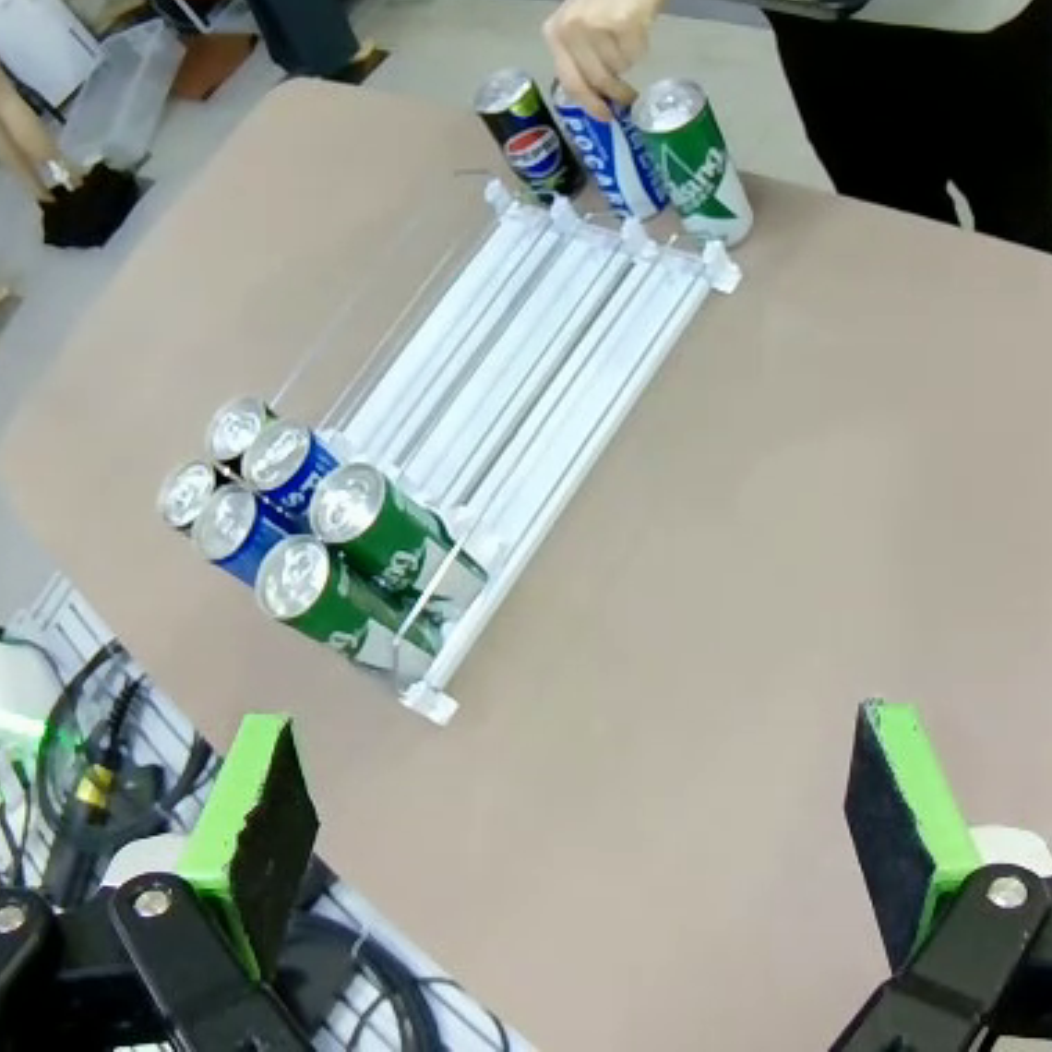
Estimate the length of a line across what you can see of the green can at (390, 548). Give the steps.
Real size ≈ 5.3 cm
Opposite edges: (368, 577), (423, 508)
Size in the image = √((423 − 368)² + (577 − 508)²) = 88 px
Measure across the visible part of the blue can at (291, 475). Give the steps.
Real size ≈ 5.2 cm
Opposite edges: (263, 504), (322, 445)
Size in the image = √((322 − 263)² + (504 − 445)²) = 83 px
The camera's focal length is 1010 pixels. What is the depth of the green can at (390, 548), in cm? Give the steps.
Depth = focal length × real size ÷ size in the image = 1010 × 5.3 ÷ 88 = 60.8 cm
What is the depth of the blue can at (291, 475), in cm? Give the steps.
Depth = focal length × real size ÷ size in the image = 1010 × 5.2 ÷ 83 = 63.3 cm
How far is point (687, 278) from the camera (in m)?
0.74
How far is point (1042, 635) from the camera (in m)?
0.52
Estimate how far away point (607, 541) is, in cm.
65.7
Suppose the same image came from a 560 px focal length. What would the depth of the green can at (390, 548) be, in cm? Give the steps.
Depth = focal length × real size ÷ size in the image = 560 × 5.3 ÷ 88 = 33.7 cm
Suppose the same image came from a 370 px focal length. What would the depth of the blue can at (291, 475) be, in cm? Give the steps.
Depth = focal length × real size ÷ size in the image = 370 × 5.2 ÷ 83 = 23.2 cm
